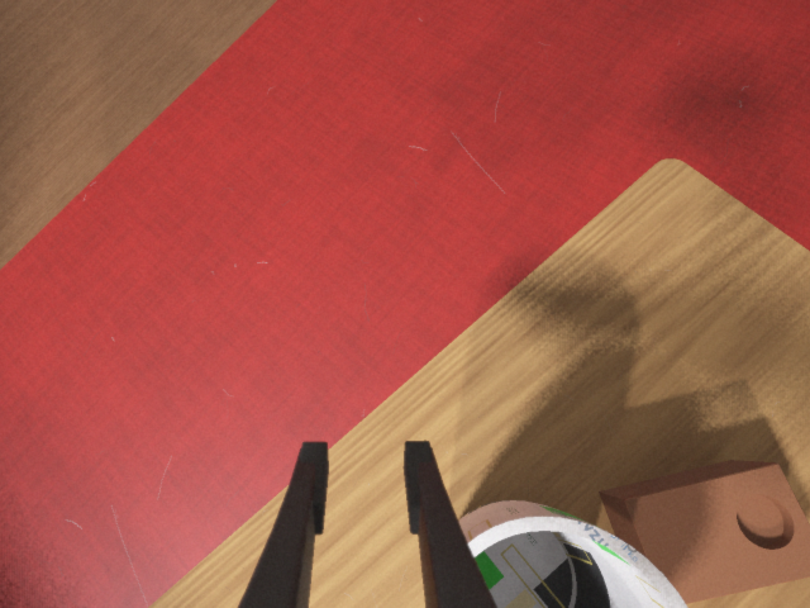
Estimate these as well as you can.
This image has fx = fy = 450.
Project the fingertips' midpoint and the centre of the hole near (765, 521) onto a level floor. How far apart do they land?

180 mm.

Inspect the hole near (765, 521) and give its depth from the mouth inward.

7 mm.

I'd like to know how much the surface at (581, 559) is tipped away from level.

83°.

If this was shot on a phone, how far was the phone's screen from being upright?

73°.

